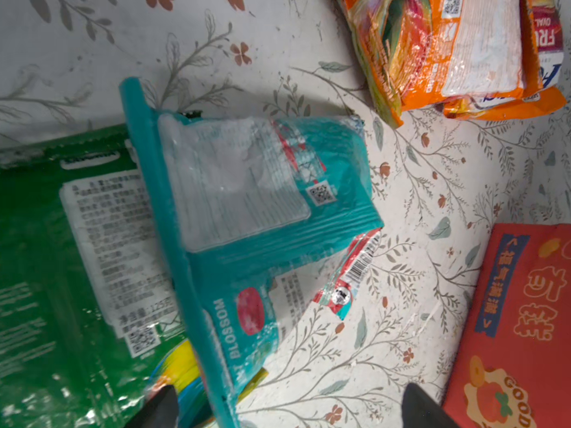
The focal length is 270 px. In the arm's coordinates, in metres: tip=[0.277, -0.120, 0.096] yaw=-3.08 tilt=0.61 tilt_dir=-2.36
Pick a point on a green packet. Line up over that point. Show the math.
Green packet: pixel (3, 296)
Going straight down, the gripper lands at: (255, 363)
Offset right in the image ≈ -0.086 m
Offset up in the image ≈ 0.033 m
Image right, in the arm's axes = (cos(yaw), sin(yaw)) = (cos(-3.08), sin(-3.08)) = (-0.998, -0.062)
Image up, in the arm's axes = (-sin(yaw), cos(yaw)) = (0.062, -0.998)
Move = offset right × image right + offset up × image up = -0.086 × (-0.998, -0.062) + 0.033 × (0.062, -0.998) = (0.088, -0.028) m
Goal = tip + move = (0.277, -0.120) + (0.088, -0.028) = (0.365, -0.148) m
Length of the move = √(0.088² + (-0.028)²) = 0.092 m
Already lined up (within 0.02 m)? 0.092 ≥ 0.02, so no
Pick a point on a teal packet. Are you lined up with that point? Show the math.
Teal packet: pixel (258, 190)
Going straight down, the gripper lands at: (255, 363)
Offset right in the image ≈ 0.007 m
Offset up in the image ≈ 0.072 m
Image right, in the arm's axes = (cos(yaw), sin(yaw)) = (cos(-3.08), sin(-3.08)) = (-0.998, -0.062)
Image up, in the arm's axes = (-sin(yaw), cos(yaw)) = (0.062, -0.998)
Move = offset right × image right + offset up × image up = 0.007 × (-0.998, -0.062) + 0.072 × (0.062, -0.998) = (-0.003, -0.072) m
Goal = tip + move = (0.277, -0.120) + (-0.003, -0.072) = (0.274, -0.192) m
Length of the move = √((-0.003)² + (-0.072)²) = 0.072 m
Lined up (within 0.02 m)? 0.072 ≥ 0.02, so no
